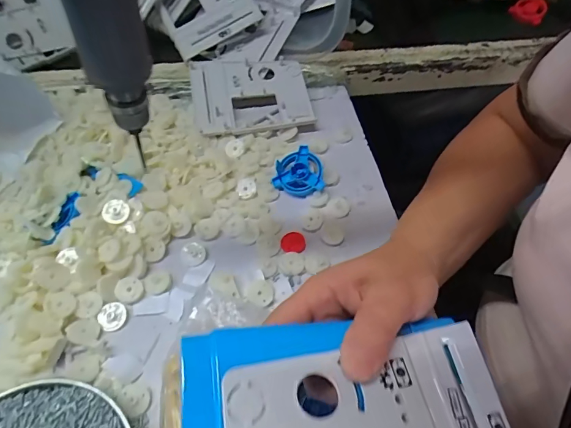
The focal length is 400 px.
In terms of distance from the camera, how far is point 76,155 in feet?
1.37

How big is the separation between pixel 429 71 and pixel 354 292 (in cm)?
45.4

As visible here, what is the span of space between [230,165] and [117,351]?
221 millimetres

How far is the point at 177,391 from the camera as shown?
0.924 ft

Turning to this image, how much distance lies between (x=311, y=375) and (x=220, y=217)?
9.09 inches

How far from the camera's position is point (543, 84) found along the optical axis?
1.036 feet

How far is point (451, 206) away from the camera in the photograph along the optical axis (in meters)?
0.30

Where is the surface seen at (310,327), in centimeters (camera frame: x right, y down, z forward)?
(1.4, 6.3, 22.1)

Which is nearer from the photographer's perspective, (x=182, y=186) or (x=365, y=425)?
(x=365, y=425)

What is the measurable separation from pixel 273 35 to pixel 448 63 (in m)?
0.25

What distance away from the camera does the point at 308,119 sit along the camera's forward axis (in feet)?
1.58

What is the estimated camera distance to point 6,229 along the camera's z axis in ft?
1.20

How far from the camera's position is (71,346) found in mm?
317

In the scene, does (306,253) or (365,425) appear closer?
(365,425)

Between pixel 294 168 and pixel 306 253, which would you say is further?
pixel 294 168

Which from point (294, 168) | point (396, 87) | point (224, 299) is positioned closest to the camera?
point (224, 299)

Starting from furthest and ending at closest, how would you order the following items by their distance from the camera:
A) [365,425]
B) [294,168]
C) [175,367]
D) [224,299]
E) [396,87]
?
1. [396,87]
2. [294,168]
3. [224,299]
4. [175,367]
5. [365,425]

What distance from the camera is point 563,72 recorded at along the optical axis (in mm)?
297

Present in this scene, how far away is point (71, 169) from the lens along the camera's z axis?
410 millimetres

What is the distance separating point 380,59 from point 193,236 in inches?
14.68

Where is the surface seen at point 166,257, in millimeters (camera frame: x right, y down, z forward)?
(-112, 41, 375)

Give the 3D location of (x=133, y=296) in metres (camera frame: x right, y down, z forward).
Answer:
(-0.131, 0.072, 0.347)

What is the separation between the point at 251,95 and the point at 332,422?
1.337ft
